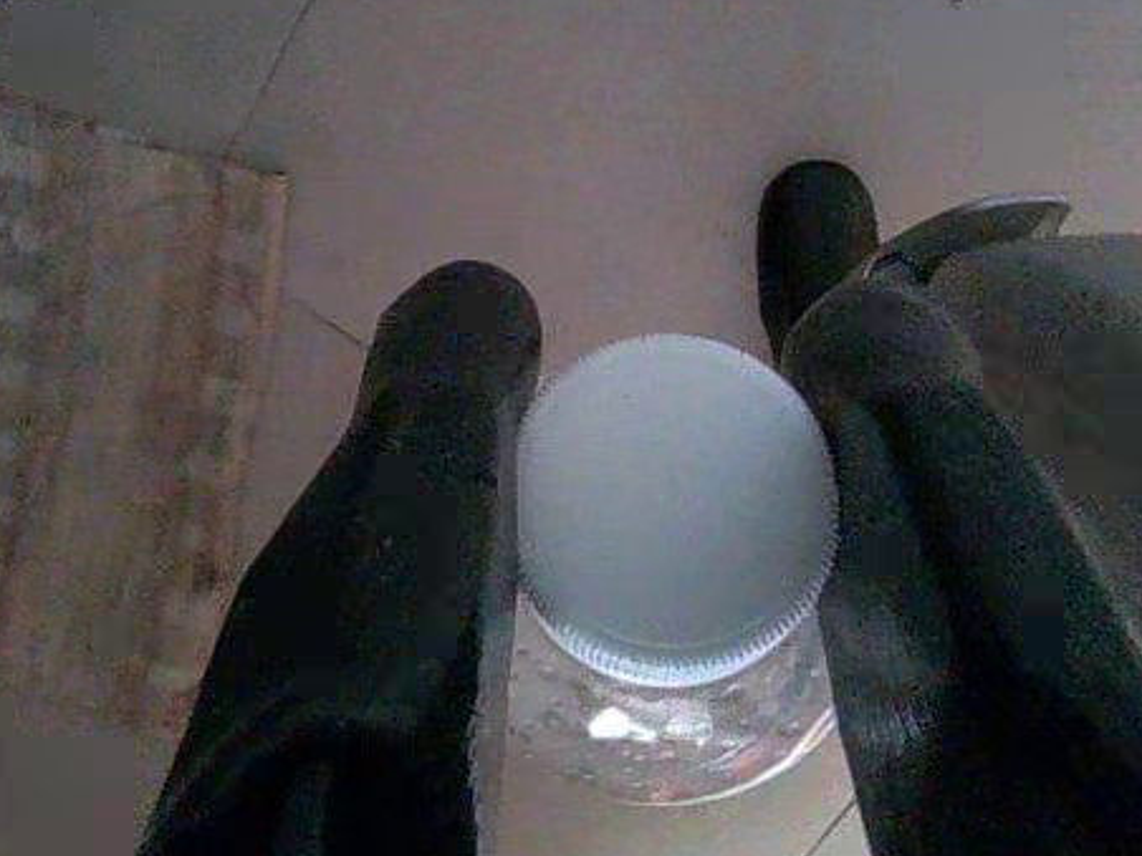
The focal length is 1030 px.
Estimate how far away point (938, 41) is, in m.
0.596
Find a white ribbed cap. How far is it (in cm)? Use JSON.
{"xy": [675, 493], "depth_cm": 8.4}
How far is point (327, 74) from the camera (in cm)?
63.5
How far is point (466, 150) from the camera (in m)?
0.634
